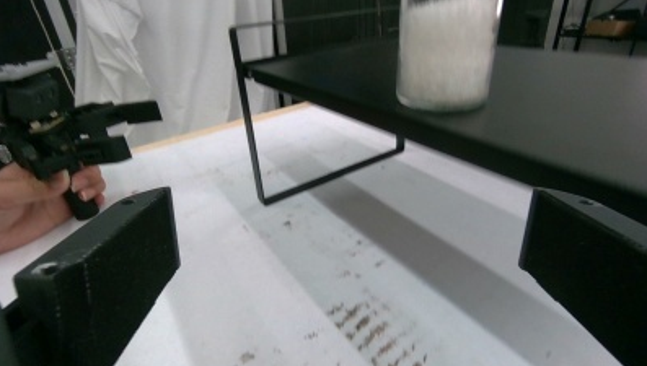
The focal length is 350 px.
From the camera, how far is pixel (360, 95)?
It's about 21.3 cm away.
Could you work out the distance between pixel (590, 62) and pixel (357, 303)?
23.7 cm
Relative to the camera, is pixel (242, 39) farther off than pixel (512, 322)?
yes
